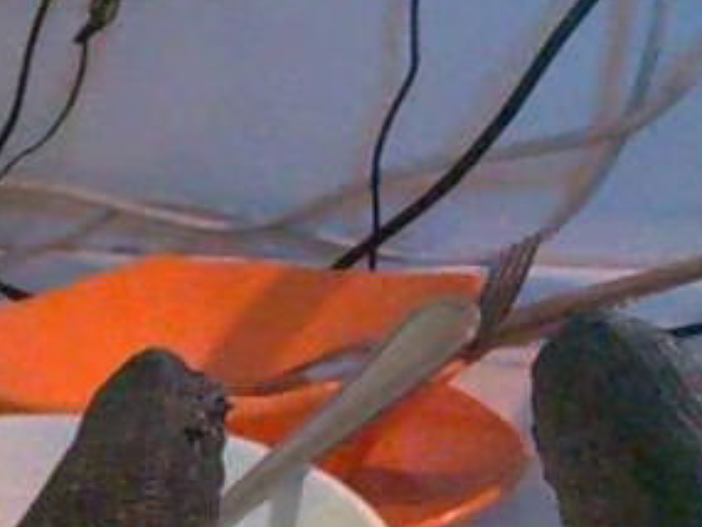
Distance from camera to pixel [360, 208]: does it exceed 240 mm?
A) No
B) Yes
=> B)
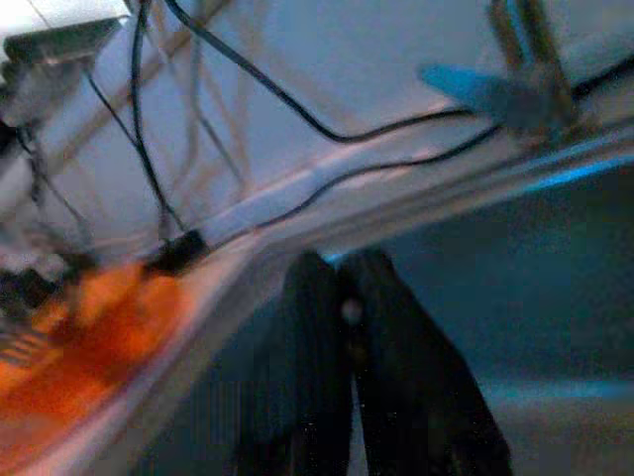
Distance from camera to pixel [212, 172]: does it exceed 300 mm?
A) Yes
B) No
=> A)
